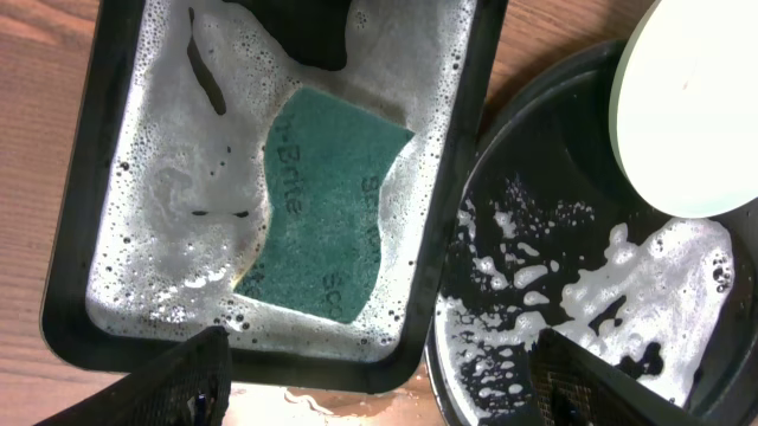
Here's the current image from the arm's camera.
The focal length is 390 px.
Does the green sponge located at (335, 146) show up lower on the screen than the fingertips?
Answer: no
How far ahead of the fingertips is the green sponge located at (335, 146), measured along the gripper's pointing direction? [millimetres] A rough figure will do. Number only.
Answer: 127
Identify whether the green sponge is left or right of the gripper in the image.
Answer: left
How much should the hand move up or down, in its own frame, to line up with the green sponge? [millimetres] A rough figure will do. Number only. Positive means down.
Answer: -15
